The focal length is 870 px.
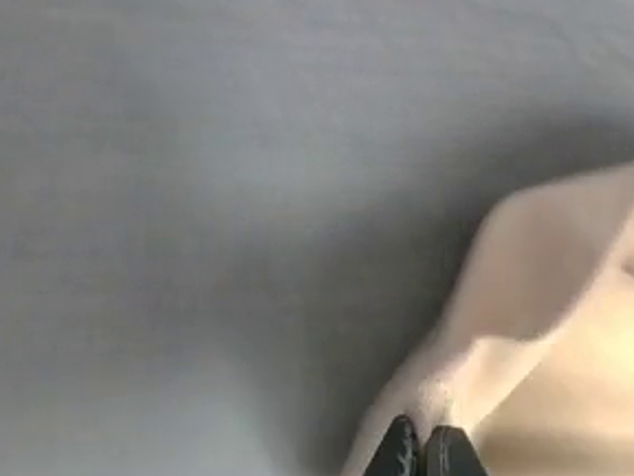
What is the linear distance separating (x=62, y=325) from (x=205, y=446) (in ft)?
0.129

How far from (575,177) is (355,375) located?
7.4 cm

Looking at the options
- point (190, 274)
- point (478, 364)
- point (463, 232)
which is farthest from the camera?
point (463, 232)

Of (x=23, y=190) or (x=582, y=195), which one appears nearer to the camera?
(x=23, y=190)

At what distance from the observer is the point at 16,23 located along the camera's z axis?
165 mm

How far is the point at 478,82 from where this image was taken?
0.199 metres

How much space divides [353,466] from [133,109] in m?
0.090

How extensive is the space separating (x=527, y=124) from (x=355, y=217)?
49 millimetres

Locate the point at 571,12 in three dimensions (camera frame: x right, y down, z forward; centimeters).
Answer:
(6.1, -5.4, 20.5)

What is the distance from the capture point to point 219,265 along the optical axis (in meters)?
0.183

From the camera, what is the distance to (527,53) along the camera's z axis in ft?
0.665

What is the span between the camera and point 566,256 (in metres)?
0.182

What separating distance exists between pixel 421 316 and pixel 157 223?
0.064m

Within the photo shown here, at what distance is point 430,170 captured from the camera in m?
0.198

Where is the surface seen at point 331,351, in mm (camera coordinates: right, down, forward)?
(3, 26, 195)

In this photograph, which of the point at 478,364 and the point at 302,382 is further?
the point at 302,382

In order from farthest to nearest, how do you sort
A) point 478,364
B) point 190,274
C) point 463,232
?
point 463,232 > point 190,274 > point 478,364

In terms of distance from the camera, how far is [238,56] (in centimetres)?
18.0

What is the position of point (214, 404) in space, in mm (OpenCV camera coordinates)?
(-22, 36, 187)

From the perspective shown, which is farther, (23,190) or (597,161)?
(597,161)

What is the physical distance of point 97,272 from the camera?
175 mm

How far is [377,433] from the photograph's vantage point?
0.634 feet
